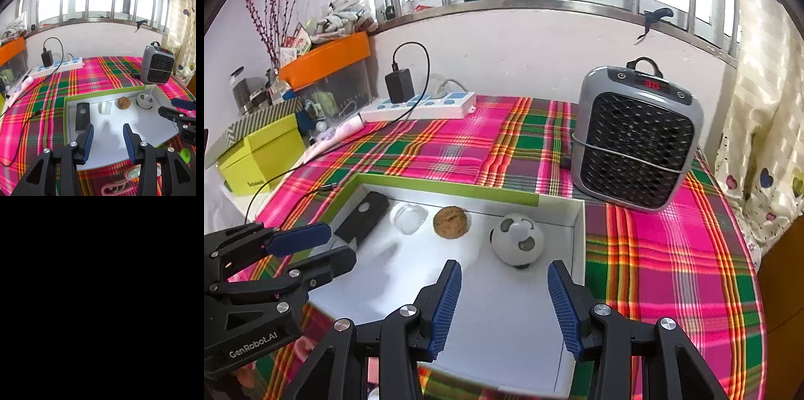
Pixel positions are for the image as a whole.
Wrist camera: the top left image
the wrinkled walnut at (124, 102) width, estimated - 3.0 centimetres
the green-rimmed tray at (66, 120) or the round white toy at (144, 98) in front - The green-rimmed tray
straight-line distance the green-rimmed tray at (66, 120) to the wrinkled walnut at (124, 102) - 12.4 centimetres
